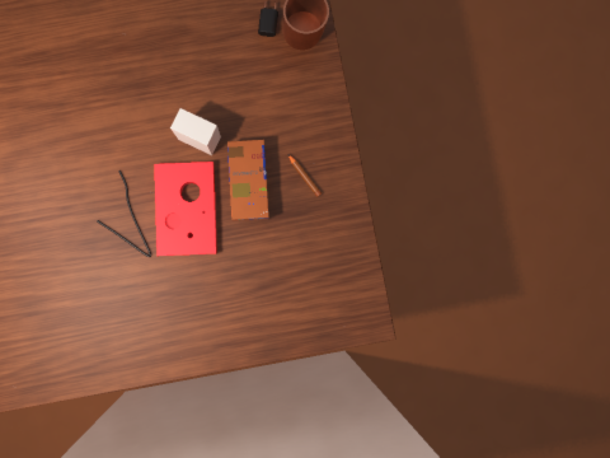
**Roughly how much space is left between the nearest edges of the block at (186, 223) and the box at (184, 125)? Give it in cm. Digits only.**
1.5

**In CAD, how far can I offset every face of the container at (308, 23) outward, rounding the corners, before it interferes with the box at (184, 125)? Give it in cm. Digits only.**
21.5

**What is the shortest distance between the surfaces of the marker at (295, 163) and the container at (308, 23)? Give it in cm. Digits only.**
20.0

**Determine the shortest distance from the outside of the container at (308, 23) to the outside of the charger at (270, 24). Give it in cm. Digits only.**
1.1

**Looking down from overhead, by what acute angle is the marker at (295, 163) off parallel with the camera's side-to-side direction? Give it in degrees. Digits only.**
53

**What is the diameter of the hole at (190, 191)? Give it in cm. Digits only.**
3.7

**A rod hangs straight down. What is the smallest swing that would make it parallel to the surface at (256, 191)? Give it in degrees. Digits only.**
90

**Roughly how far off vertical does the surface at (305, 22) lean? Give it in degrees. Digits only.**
90

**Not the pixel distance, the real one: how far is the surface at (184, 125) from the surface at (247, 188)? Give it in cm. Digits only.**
15.2

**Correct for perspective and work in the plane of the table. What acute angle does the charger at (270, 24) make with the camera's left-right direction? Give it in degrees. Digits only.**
83

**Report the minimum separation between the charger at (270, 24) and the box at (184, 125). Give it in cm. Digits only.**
20.5

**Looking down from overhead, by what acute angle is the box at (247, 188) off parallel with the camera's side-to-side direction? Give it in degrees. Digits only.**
86

